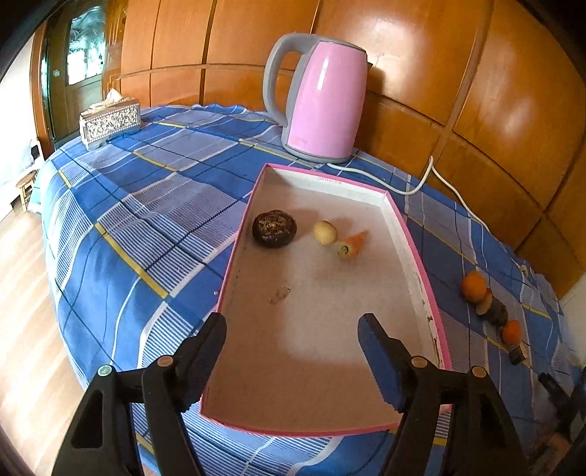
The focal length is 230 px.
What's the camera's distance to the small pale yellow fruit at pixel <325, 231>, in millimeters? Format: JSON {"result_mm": 225}
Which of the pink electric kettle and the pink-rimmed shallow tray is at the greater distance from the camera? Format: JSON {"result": "pink electric kettle"}
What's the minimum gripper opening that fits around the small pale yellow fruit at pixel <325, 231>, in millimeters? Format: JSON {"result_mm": 27}
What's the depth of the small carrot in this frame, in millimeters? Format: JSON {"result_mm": 219}
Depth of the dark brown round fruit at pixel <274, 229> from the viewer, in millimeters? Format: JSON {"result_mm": 210}
